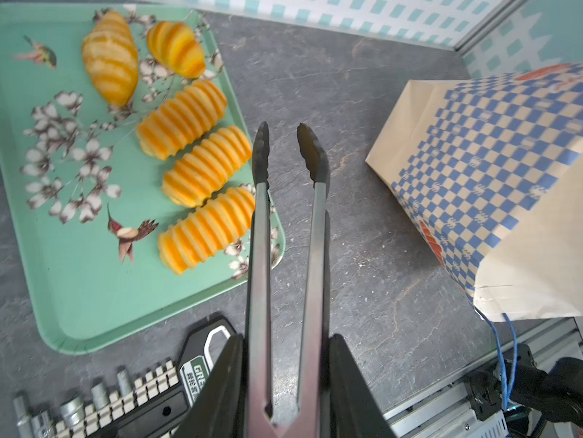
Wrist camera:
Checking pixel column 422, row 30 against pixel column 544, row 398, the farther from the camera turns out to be pixel column 422, row 30.
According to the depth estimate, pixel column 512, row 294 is 37.6 cm from the camera.
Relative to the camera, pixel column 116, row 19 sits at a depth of 34.3 cm.
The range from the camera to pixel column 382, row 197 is 49.9 cm.
